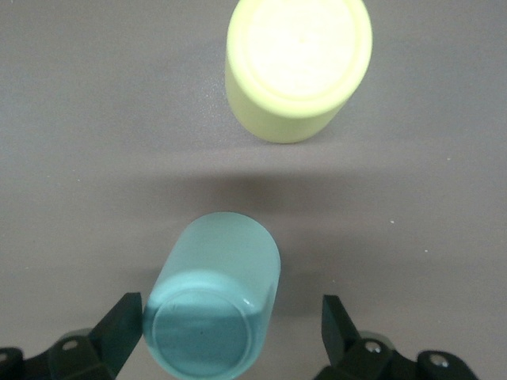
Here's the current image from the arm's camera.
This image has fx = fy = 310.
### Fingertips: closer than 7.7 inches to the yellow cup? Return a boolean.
true

